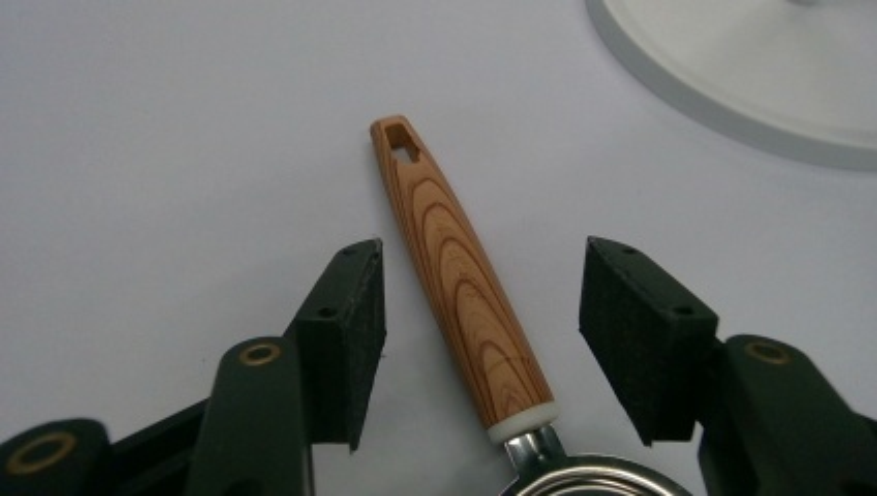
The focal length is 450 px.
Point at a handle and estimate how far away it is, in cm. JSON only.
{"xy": [503, 377], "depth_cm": 11.5}
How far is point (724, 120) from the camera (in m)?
0.185
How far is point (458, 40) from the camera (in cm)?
20.8
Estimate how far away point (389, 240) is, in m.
0.156
